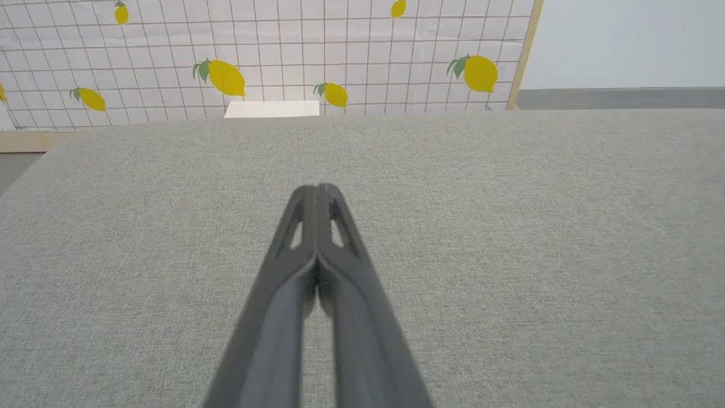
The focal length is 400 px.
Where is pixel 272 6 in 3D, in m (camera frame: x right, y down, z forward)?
(-0.174, -0.386, 0.733)

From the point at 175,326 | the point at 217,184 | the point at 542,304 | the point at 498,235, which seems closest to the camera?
the point at 175,326

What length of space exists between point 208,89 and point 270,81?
13.9cm

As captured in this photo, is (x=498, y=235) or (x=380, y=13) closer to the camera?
(x=498, y=235)

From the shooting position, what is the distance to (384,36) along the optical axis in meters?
0.80

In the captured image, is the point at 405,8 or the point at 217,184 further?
the point at 405,8

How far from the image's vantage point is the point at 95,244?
26.0cm

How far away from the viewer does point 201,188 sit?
307mm

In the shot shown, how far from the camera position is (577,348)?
0.23 metres

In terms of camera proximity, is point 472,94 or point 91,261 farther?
point 472,94

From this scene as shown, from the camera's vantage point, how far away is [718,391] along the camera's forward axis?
8.62 inches

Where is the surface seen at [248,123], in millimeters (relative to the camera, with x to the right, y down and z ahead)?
(-117, -83, 396)

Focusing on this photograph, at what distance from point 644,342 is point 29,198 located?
0.44 m

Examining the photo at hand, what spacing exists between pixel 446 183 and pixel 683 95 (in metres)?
1.20

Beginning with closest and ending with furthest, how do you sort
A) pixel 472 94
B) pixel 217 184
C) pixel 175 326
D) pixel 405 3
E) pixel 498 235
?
1. pixel 175 326
2. pixel 498 235
3. pixel 217 184
4. pixel 405 3
5. pixel 472 94

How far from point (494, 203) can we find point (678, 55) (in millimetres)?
1123

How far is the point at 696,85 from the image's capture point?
3.790 feet

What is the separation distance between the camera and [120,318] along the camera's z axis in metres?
0.22

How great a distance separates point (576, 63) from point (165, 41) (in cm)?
99.8

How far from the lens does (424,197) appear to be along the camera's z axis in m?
0.31

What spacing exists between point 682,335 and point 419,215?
0.15 m

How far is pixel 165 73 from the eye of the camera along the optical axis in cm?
79.2

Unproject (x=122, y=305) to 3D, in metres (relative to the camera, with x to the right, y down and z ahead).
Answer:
(-0.143, 0.062, 0.224)
